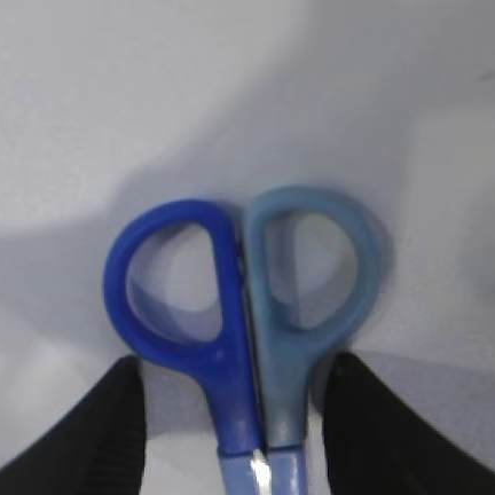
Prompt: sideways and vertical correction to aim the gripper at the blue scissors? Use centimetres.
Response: Right: 0.6 centimetres; down: 1.3 centimetres.

